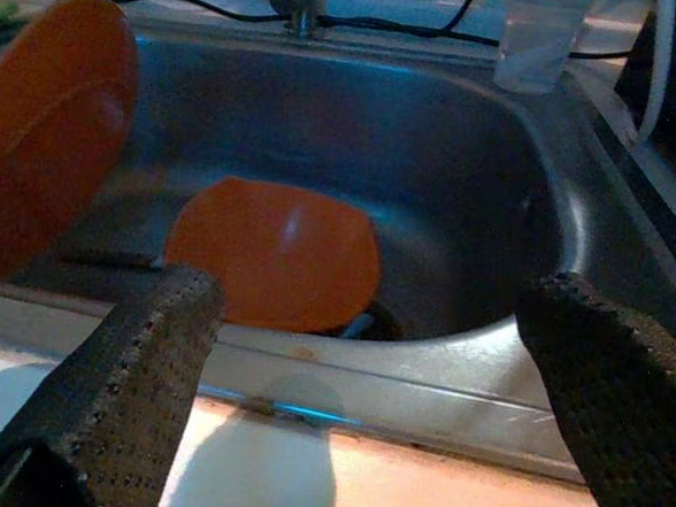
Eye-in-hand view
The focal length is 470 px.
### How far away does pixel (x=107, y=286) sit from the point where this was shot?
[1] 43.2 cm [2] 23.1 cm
[1]

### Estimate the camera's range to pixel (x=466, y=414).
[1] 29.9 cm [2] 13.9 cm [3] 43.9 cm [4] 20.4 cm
[2]

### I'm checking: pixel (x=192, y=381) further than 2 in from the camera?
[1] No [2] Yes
[2]

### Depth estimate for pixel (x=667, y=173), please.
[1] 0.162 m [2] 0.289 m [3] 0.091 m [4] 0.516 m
[2]

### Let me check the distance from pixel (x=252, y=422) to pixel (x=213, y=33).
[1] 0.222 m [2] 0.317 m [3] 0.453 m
[3]

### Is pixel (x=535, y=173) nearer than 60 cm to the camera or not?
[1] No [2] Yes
[2]

